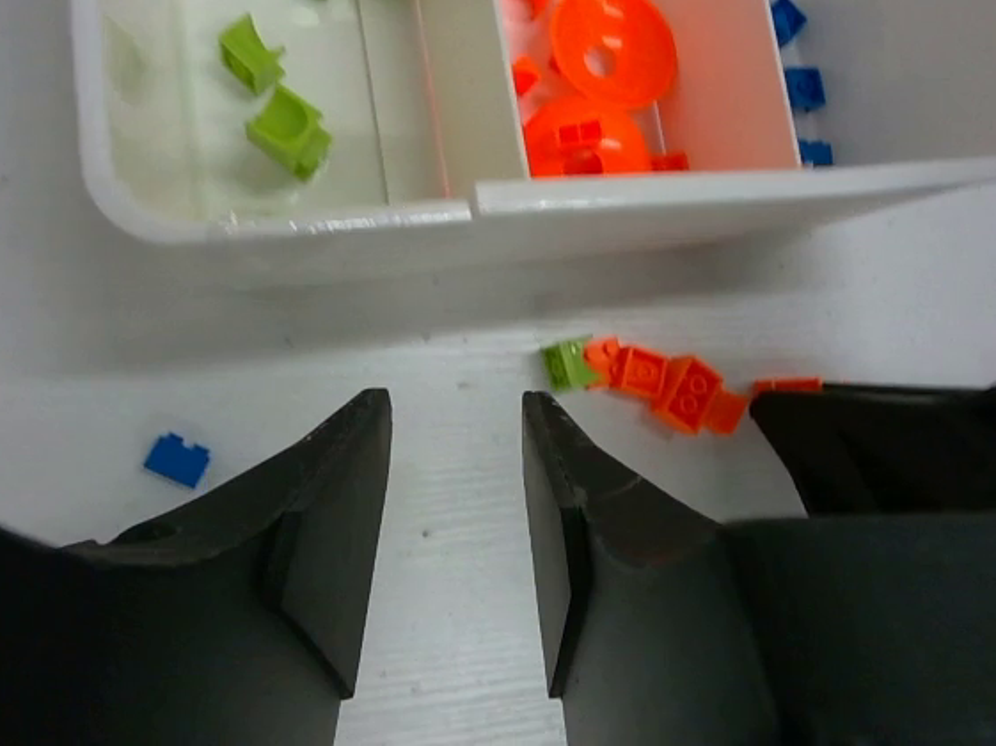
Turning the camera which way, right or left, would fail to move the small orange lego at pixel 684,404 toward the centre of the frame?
left
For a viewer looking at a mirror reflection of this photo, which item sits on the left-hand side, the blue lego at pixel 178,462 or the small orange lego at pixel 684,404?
the small orange lego
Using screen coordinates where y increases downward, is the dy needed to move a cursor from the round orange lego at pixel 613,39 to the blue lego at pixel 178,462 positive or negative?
positive
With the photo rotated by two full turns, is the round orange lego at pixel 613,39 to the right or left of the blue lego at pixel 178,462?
right
